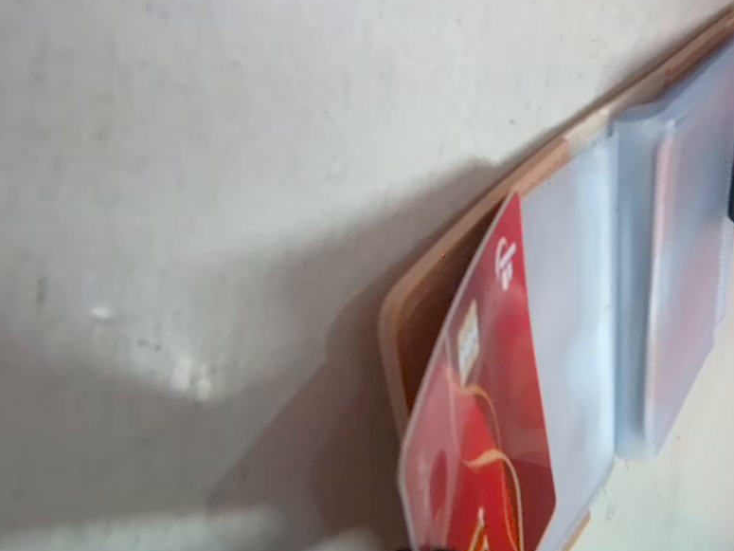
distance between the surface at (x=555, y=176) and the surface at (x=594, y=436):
72 millimeters
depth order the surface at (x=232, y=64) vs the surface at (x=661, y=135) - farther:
the surface at (x=661, y=135)
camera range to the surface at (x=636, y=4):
129 millimeters
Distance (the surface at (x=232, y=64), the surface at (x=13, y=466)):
45 millimeters
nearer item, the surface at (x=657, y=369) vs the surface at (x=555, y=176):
the surface at (x=555, y=176)
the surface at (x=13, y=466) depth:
70 millimeters
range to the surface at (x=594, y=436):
159 millimeters
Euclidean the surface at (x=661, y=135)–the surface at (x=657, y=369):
61 millimeters
